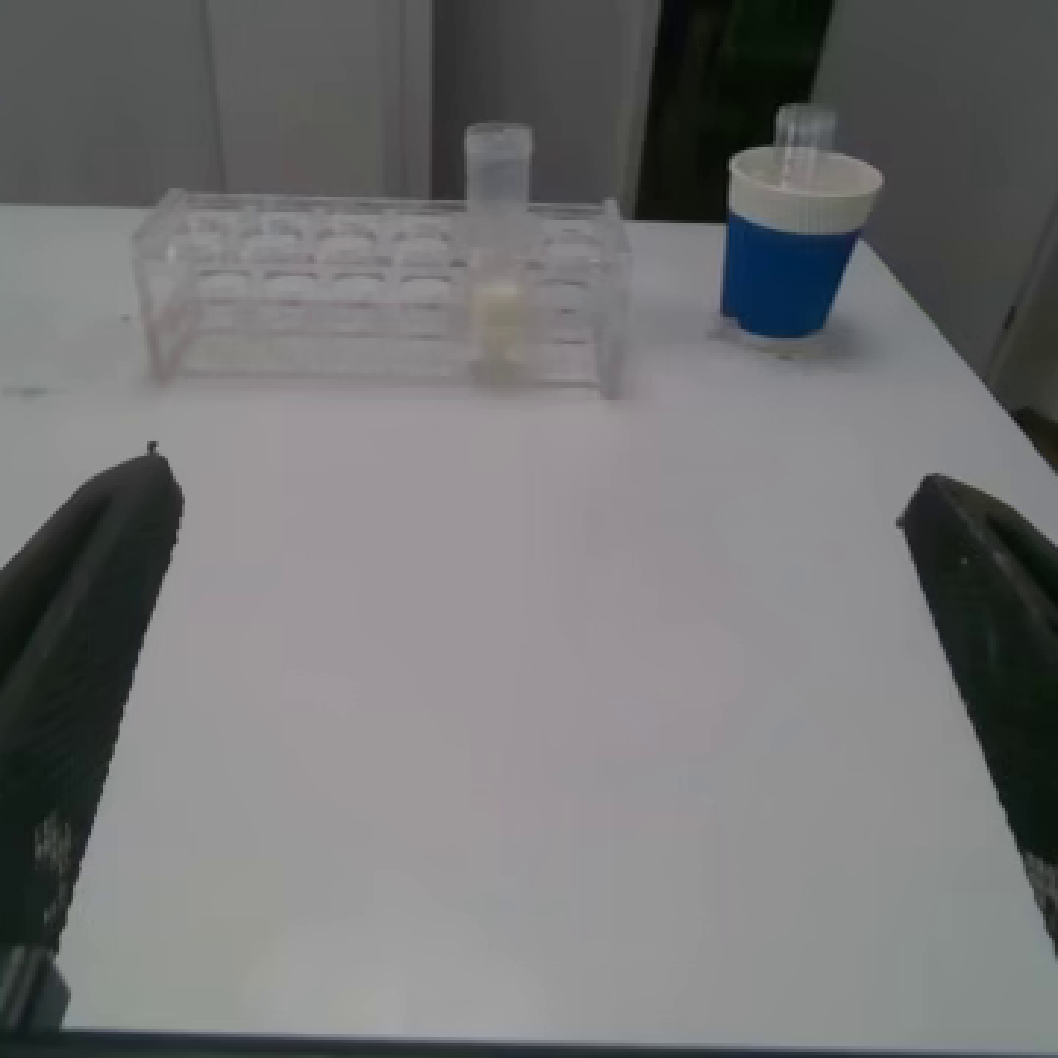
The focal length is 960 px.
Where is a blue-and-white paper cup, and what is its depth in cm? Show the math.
Pixel: (794, 224)
Endpoints: (794, 336), (804, 183)
Size in pixels = sqrt((804 - 794)^2 + (336 - 183)^2) = 153 px
Physical size: about 8.3 cm
Depth = focal length * physical size / size in pixels = 960 * 8.3 / 153 = 52.1 cm
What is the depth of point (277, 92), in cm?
119.1
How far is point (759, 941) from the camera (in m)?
0.265
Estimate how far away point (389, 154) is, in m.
1.090
